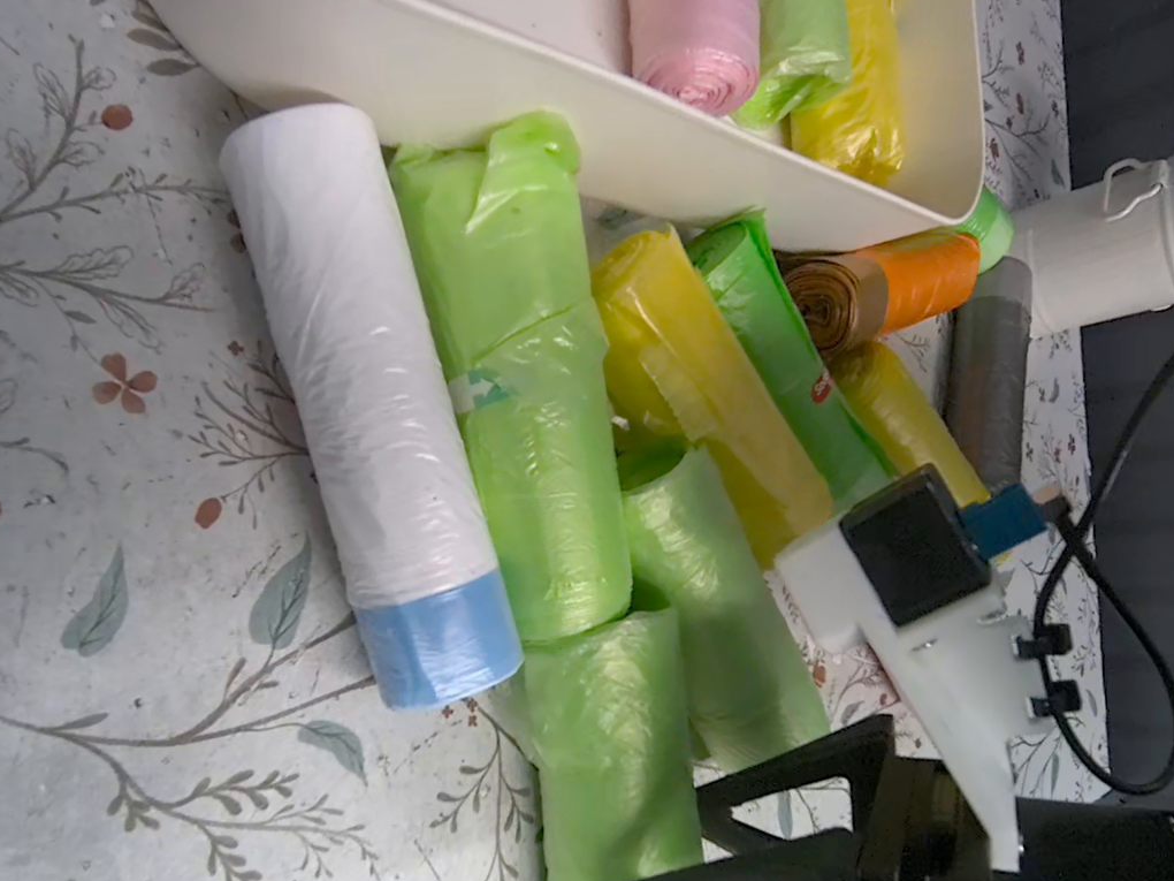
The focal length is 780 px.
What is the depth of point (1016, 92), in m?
0.601
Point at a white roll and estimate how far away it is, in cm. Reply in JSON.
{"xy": [304, 166], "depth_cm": 18.8}
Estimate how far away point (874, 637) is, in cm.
18.9
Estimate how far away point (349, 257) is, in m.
0.193
